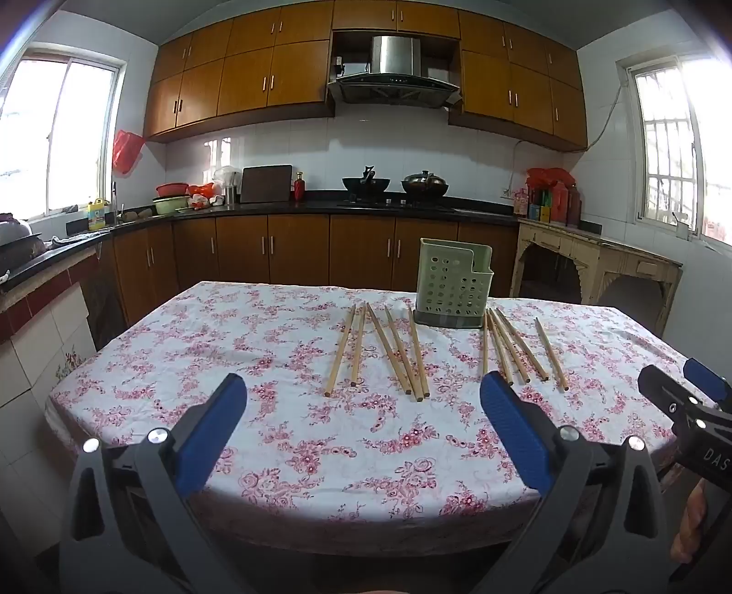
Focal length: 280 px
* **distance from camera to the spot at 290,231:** 1.6 meters.
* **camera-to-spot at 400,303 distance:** 0.6 meters.
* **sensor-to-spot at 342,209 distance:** 1.6 meters.
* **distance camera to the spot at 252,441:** 0.2 meters.
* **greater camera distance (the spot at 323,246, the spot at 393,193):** The spot at 393,193.
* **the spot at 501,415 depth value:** 0.1 meters.
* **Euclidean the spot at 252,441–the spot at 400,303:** 0.4 meters.
